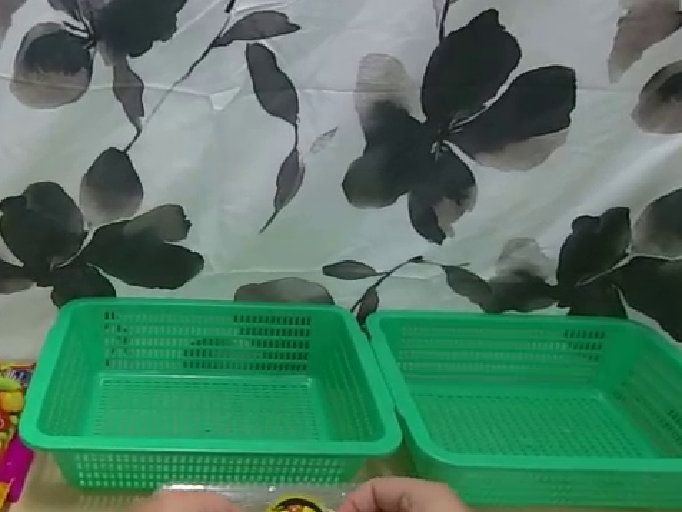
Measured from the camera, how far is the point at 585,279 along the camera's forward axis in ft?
2.822

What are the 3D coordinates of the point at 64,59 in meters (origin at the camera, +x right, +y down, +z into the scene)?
(-0.239, -0.191, 0.552)

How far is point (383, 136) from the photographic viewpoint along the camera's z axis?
69.6cm

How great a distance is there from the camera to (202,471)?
23.74 inches

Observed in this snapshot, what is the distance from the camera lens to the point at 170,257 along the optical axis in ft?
2.424

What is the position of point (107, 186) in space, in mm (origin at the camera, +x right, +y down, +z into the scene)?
(-238, -79, 656)

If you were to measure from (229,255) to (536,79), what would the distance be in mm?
366

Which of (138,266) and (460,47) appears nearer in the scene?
(460,47)

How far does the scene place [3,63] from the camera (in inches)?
23.00

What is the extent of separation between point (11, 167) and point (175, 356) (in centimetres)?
32.4

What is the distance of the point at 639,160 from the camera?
76.5 centimetres

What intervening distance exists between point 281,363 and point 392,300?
0.160 m

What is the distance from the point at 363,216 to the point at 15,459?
458 mm

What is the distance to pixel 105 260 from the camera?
71.6 cm

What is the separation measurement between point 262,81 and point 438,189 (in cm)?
23.1

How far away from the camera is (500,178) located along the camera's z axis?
752mm

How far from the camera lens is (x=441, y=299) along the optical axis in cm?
84.2

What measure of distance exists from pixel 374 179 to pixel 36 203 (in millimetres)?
355

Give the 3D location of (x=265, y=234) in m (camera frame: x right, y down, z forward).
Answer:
(-0.084, -0.026, 0.743)
